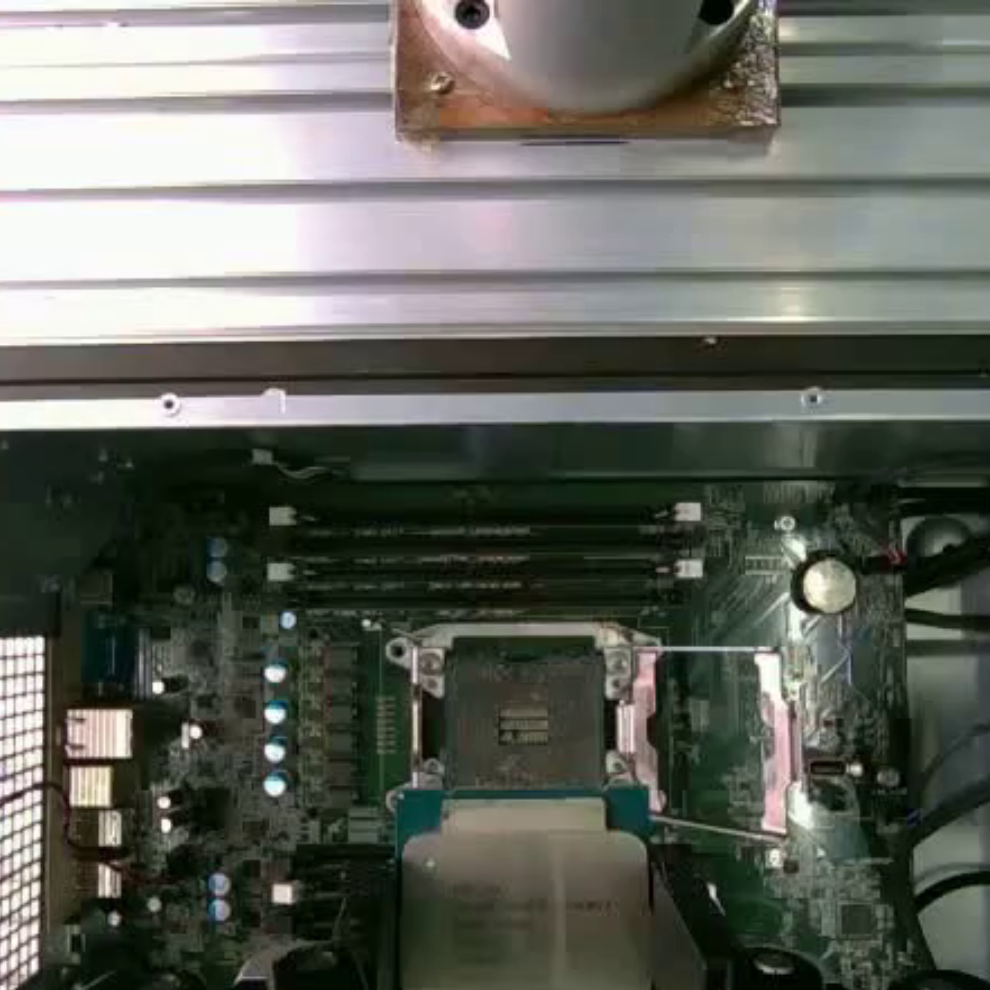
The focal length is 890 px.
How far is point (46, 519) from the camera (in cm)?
25.4
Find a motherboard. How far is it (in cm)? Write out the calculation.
Location: (313, 645)
Opposite edges: (68, 729), (905, 741)
Apparent size = √((905 − 68)² + (741 − 729)²) = 837 px
True size ≈ 30.1 cm
Distance = focal length × true size ÷ apparent size = 890 × 30.1 ÷ 837 = 32.0 cm
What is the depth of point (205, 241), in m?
0.366
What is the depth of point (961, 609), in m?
0.348
